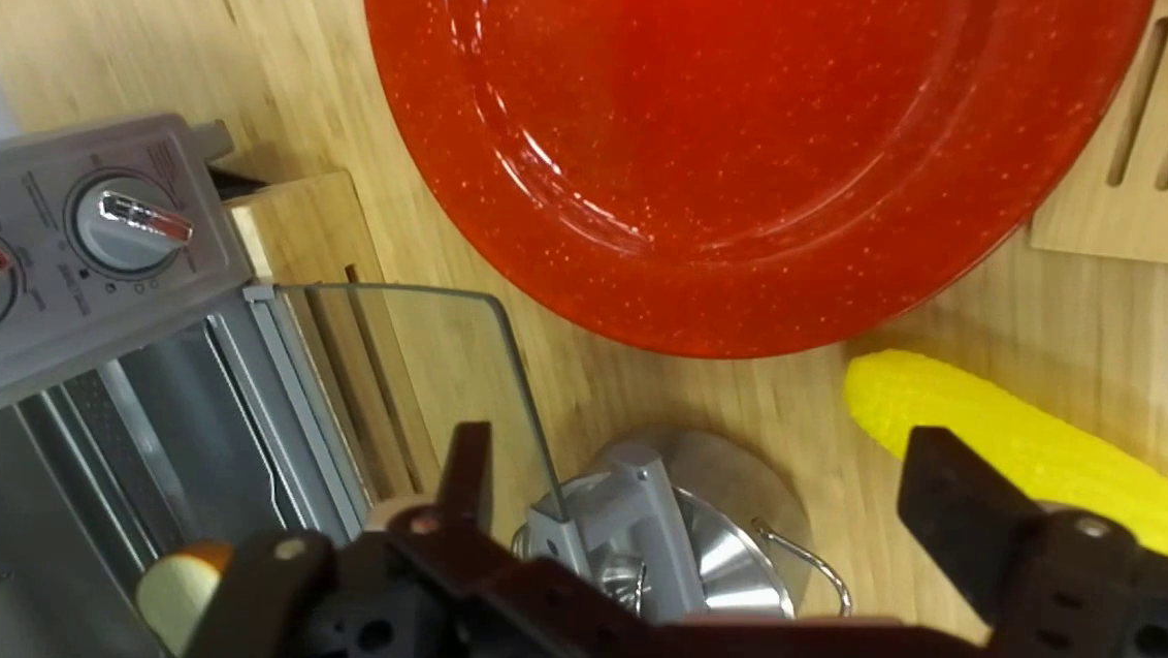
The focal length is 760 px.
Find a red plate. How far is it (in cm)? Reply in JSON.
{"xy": [730, 159], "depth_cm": 28.5}
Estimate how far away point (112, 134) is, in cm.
29.6
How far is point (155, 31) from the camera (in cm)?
41.2
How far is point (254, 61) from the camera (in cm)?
38.6
